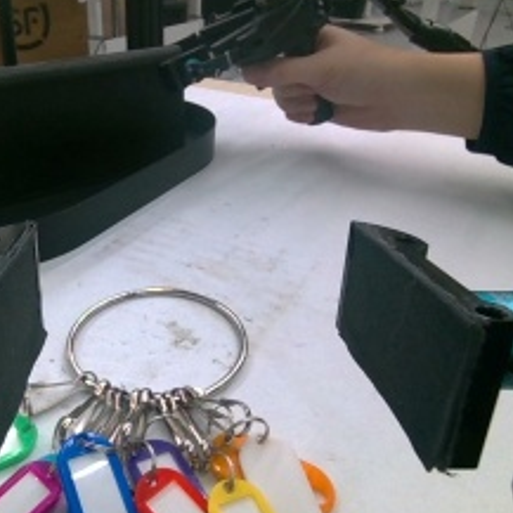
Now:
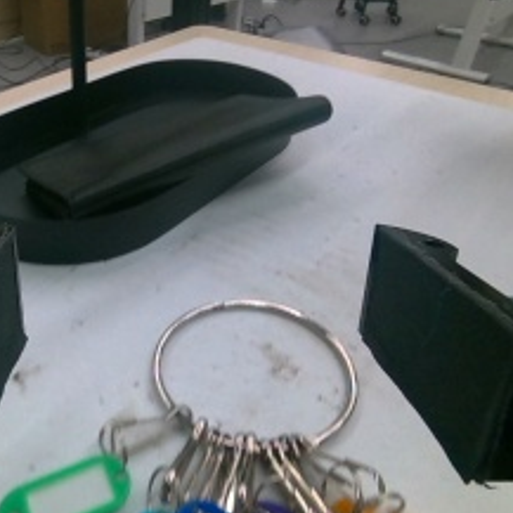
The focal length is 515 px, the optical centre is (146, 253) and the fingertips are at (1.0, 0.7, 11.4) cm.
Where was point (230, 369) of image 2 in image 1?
[137, 344]
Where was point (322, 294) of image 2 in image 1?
[226, 279]
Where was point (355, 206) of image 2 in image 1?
[264, 208]
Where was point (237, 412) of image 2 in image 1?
[139, 377]
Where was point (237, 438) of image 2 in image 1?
[133, 393]
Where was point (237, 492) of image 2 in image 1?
[122, 427]
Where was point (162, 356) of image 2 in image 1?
[76, 337]
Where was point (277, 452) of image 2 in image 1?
[169, 401]
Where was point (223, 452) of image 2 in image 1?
[119, 404]
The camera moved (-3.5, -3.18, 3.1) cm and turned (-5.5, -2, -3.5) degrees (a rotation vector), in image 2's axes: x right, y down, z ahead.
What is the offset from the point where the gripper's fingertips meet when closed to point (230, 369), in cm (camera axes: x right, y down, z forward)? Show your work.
In image 1: (137, 344)
Lens distortion: small
Corrected for the turn = (137, 344) rotated by (5.5, 2, 3.5) degrees = (151, 294)
Parallax in x = 151 - 230 = -79 px
Pixels from centre = 151 - 146 = 5 px
Depth = (focal length · move right - pixels from centre · move ahead) / parallax = (515 · (-3.5) - 5 · 3.1) / (-79) = (-1802.5 - 15.5) / (-79) = -1818 / (-79) = 23.0 cm
Right of the camera = (x - centre x) · depth / focal length = (230 - 146) · 23.0 / 515 = 3.8 cm
Down from the camera = (y - centre y) · depth / focal length = (369 - 253) · 23.0 / 515 = 5.2 cm
Offset = (right, down, depth) - fingertips = (3.8, 5.2, 23.0) - (1.0, 0.7, 11.4) = (2.8, 4.5, 11.6) cm
Between the fingers? no
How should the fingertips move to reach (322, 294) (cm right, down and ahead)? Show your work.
In image 1: (226, 279)
Lens distortion: small
Corrected for the turn = (226, 279) rotated by (5.5, 2, 3.5) degrees = (244, 235)
Parallax in x = 244 - 322 = -78 px
Pixels from centre = 244 - 146 = 98 px
Depth = (focal length · move right - pixels from centre · move ahead) / parallax = (515 · (-3.5) - 98 · 3.1) / (-78) = (-1802.5 - 303.8) / (-78) = -2106.3 / (-78) = 27.0 cm
Right of the camera = (x - centre x) · depth / focal length = (322 - 146) · 27.0 / 515 = 9.2 cm
Down from the camera = (y - centre y) · depth / focal length = (294 - 253) · 27.0 / 515 = 2.1 cm
Offset = (right, down, depth) - fingertips = (9.2, 2.1, 27.0) - (1.0, 0.7, 11.4) = (8.2, 1.4, 15.6) cm
Between the fingers? no
